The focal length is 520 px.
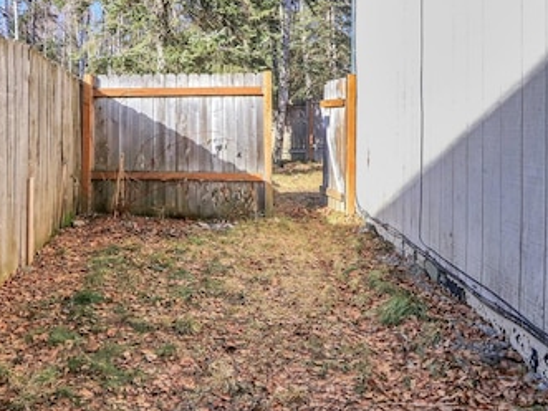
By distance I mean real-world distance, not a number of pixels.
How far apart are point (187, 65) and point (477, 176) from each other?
24.3ft

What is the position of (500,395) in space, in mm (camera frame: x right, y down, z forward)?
(1008, 833, 2538)

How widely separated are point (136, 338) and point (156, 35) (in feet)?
26.1

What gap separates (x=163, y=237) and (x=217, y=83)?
207 cm

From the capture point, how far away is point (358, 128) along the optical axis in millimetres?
6631

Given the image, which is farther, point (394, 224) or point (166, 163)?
point (166, 163)

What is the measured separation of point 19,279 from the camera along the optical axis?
382cm

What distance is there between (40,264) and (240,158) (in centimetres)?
287

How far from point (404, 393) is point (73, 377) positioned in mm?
1560

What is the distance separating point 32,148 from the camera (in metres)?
4.23

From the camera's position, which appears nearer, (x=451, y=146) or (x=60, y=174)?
(x=451, y=146)

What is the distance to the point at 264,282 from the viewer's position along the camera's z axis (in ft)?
13.8

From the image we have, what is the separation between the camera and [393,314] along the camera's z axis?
344 centimetres

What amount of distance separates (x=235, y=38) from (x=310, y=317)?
24.9 ft

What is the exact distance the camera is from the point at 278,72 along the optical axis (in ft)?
41.3

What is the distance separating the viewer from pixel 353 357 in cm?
297

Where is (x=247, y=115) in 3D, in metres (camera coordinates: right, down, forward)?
(-0.33, -1.13, 6.37)

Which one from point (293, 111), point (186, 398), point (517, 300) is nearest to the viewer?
point (186, 398)

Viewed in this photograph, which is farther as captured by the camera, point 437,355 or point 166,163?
point 166,163

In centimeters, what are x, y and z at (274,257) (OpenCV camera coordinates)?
(-1, 46, 494)

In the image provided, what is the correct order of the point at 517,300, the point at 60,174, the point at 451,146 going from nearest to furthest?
1. the point at 517,300
2. the point at 451,146
3. the point at 60,174

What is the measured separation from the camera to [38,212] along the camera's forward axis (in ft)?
14.5

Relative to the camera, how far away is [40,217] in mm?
4475
